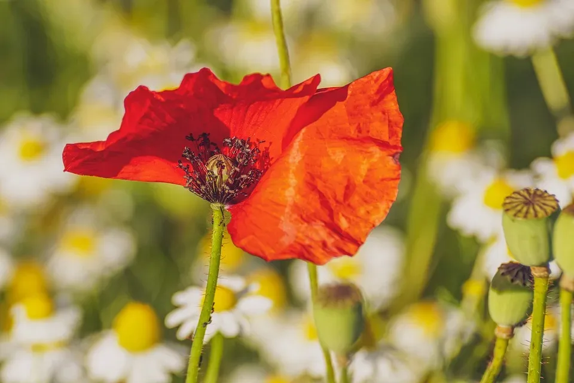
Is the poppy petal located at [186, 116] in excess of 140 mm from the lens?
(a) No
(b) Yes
(b) Yes
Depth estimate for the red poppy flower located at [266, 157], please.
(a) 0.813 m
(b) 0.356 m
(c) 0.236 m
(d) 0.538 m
(c) 0.236 m
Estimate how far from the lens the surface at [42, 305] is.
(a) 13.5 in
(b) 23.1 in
(a) 13.5 in
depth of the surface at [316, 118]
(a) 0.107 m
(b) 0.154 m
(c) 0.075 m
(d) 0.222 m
(d) 0.222 m
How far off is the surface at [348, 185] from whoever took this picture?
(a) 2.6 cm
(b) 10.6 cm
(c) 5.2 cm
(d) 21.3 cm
(d) 21.3 cm
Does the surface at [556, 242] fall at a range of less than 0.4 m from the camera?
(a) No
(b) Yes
(b) Yes
